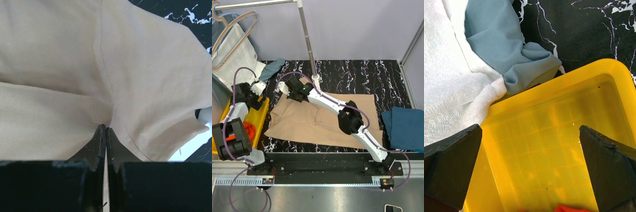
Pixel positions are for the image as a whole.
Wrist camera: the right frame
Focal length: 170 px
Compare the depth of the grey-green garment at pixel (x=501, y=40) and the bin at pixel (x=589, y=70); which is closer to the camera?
The closer one is the bin.

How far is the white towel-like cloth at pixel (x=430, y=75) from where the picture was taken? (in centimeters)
Looks like 21.5 cm.

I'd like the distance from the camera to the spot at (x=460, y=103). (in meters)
The spot at (x=460, y=103) sits about 0.191 m away.

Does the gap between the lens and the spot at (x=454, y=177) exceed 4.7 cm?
Yep

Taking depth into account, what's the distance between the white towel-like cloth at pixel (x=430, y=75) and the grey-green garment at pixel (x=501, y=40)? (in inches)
That's roughly 3.9 in.

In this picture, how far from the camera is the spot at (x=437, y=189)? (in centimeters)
8.4 cm.

